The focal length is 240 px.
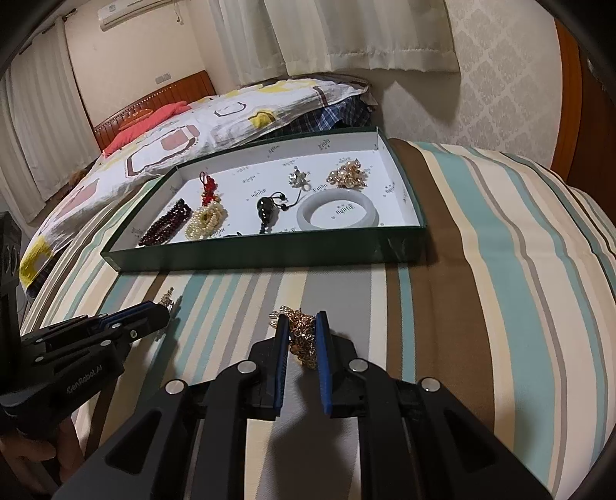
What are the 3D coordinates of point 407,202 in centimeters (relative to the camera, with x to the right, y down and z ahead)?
(8.6, -4.9, 17.1)

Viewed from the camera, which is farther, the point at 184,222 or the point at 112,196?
the point at 112,196

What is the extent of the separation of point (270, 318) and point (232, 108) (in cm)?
81.7

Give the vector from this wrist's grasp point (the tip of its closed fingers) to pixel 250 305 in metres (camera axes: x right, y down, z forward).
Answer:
(-0.036, -0.007, 0.030)

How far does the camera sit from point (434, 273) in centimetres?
14.4

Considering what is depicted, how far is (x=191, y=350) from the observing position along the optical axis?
0.468 feet

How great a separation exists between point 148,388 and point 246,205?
0.203 metres

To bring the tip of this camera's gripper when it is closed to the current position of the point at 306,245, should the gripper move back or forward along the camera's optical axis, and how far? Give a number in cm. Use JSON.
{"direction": "forward", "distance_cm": 2.6}

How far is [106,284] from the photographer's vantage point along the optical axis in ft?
0.711

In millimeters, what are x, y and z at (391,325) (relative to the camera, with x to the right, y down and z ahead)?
(54, 37, 129)

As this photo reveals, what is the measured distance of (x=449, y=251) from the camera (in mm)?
152

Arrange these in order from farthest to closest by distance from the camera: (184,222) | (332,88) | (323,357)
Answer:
(332,88)
(184,222)
(323,357)

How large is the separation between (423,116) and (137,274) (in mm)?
890

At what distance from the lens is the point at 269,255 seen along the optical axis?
0.168m

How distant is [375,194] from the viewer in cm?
21.5

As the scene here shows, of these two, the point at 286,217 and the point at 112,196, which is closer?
the point at 286,217

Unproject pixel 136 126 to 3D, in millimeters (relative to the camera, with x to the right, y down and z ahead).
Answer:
(-1438, -1198, 1422)

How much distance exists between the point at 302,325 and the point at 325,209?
128 millimetres

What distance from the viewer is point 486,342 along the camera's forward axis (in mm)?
102

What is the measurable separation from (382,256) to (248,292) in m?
0.098

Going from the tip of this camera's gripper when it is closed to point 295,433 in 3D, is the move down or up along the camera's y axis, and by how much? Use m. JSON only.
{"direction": "down", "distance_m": 0.051}

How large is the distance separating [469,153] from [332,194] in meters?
0.291

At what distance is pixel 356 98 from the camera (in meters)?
0.702

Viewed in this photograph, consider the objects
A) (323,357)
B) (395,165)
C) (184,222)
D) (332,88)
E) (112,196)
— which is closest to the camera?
(323,357)

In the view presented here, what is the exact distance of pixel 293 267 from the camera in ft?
0.574

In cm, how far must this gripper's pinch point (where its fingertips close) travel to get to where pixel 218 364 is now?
6.0

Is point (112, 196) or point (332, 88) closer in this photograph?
point (112, 196)
